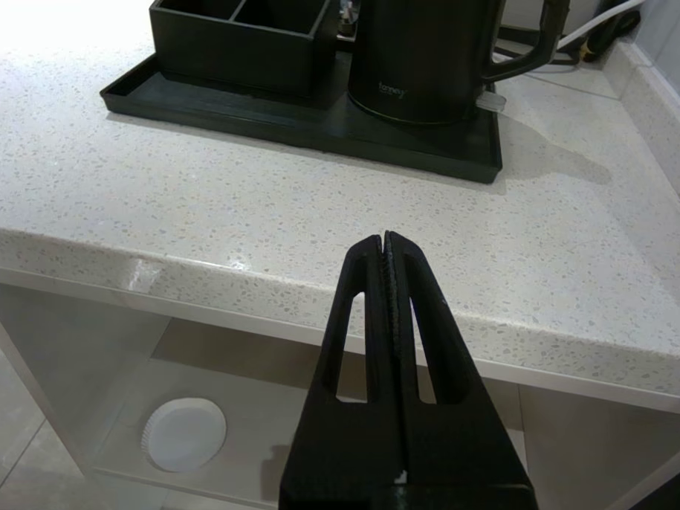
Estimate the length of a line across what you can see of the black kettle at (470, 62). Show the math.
Physical size ≈ 18.1 cm
Edges: (351, 62), (548, 62)
Size in pixels = 548 - 351 = 197 px
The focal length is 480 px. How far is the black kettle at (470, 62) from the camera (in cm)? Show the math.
Depth = focal length × physical size / size in pixels = 480 × 18.1 / 197 = 44.1 cm
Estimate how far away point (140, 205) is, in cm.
32.8
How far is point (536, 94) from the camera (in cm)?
55.4
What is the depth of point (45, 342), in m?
0.458
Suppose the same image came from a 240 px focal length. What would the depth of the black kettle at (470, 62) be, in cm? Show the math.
Depth = focal length × physical size / size in pixels = 240 × 18.1 / 197 = 22.1 cm
